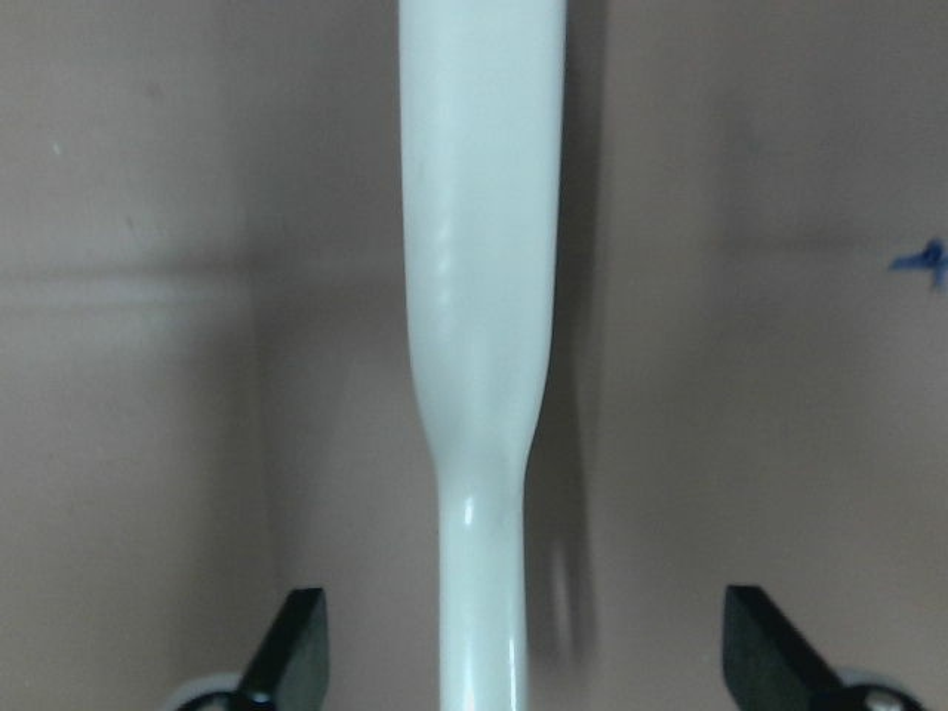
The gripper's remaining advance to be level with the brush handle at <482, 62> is 0.017 meters.
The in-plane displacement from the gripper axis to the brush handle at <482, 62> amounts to 0.012 meters left and 0.126 meters up.
